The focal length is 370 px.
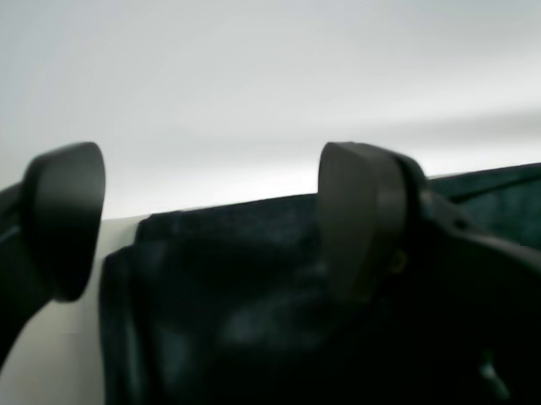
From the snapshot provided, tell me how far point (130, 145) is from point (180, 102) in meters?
0.04

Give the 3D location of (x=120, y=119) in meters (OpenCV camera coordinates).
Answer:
(-0.096, -0.053, 0.226)

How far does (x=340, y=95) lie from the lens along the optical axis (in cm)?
21.0

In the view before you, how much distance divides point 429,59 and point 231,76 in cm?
10.8

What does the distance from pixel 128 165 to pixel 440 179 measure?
6.74 inches

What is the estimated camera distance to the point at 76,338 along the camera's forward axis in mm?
204

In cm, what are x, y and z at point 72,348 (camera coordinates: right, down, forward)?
(-11.4, 8.5, 20.3)

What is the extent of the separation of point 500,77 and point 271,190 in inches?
5.04

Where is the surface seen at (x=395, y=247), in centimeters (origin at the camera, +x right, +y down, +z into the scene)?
(2.5, 0.9, 8.0)

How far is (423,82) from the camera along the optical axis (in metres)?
0.20

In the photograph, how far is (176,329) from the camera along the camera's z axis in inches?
7.45

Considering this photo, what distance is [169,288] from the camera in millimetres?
191

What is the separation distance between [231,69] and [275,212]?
94mm

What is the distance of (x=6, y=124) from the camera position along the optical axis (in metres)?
0.24

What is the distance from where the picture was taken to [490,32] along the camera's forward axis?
0.20 metres

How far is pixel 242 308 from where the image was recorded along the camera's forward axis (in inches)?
7.37

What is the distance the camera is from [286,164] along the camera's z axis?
206mm

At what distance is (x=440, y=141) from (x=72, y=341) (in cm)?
22.8
